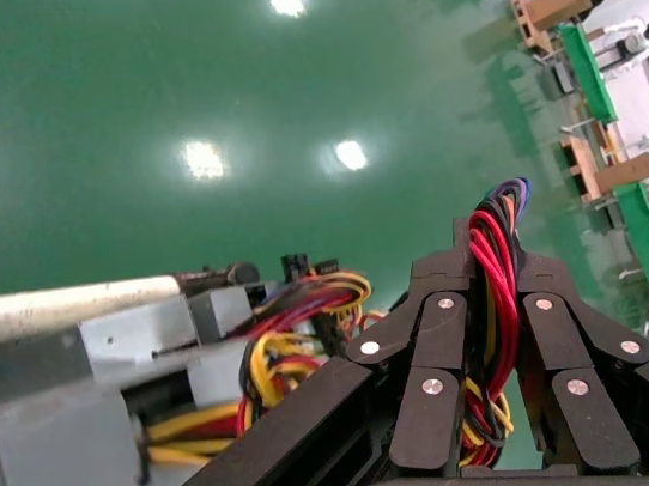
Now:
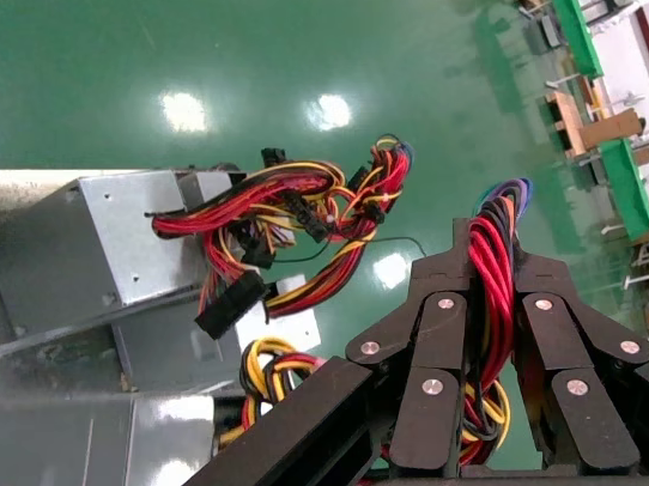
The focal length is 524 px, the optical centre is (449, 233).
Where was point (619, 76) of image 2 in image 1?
[633, 120]
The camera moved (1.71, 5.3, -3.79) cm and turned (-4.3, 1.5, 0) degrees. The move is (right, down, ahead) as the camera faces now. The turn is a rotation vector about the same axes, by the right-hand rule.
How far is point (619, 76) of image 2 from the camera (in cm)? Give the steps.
Same point in image 1: (633, 120)
Lens distortion: small
Corrected for the turn = (633, 120) rotated by (4.3, -1.5, 0) degrees = (621, 79)
Shift in y = 79 - 76 = 3 px, too small to triangulate
Depth by eye ≈ 681.6 cm
